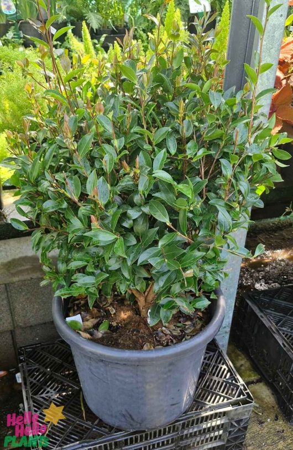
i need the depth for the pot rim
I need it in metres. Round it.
1.4
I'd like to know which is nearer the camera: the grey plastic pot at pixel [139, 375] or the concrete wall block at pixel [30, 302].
grey plastic pot
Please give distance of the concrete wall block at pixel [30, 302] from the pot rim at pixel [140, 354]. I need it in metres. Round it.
0.6
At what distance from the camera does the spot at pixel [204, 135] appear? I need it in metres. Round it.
1.4
